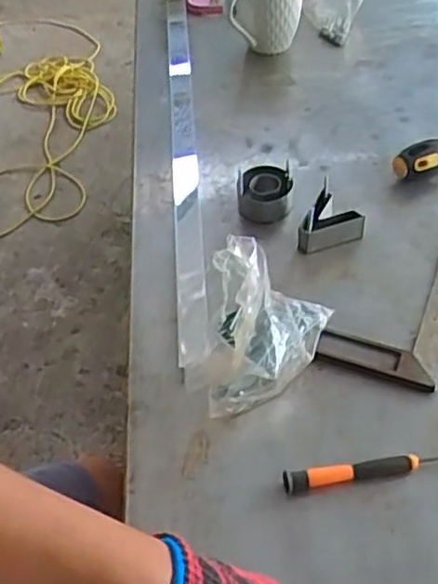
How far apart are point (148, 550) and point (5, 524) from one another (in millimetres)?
70

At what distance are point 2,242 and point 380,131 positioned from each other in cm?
124.5

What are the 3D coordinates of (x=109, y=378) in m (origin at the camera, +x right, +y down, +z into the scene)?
(-0.232, 0.184, 1.466)

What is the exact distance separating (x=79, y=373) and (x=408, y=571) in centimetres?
112.0

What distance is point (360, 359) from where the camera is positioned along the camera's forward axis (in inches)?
21.87

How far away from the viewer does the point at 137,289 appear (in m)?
0.62

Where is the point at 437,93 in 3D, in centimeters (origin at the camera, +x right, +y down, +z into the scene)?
(25.6, -23.2, 79.6)

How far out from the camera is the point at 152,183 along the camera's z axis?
72.3 centimetres

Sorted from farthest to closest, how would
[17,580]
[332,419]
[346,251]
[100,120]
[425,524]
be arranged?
[100,120] > [346,251] > [332,419] > [425,524] > [17,580]

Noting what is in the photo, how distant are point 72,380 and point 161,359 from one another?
94.5 cm

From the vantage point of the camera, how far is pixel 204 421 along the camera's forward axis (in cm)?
53.3

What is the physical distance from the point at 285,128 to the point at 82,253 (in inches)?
41.51

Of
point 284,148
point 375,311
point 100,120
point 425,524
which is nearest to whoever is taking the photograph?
point 425,524

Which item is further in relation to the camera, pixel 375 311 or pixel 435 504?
pixel 375 311

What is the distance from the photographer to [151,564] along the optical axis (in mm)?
330

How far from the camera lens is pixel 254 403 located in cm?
53.6

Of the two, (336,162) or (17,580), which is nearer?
(17,580)

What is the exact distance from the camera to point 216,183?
70.5cm

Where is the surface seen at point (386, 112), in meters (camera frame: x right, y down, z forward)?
(0.191, -0.205, 0.777)

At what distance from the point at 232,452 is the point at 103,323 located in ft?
3.52

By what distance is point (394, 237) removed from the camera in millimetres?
649

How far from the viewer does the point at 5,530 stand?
0.30 m
